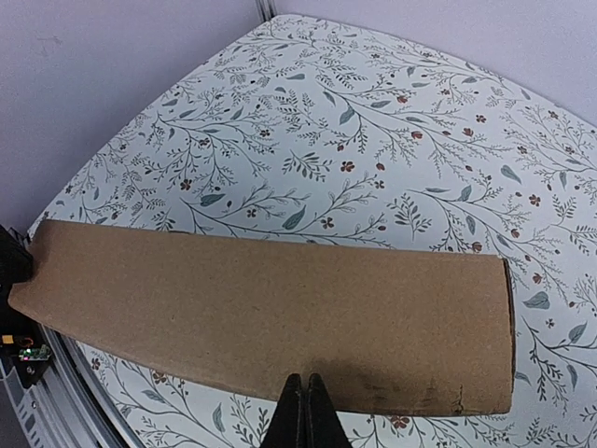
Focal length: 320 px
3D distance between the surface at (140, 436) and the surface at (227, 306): 26.2 centimetres.
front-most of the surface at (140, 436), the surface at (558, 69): The surface at (140, 436).
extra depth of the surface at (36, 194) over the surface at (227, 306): 31.6 centimetres.
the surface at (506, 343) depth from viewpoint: 9.1 centimetres.
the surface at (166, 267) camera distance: 12.9 centimetres.
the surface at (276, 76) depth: 49.1 centimetres.
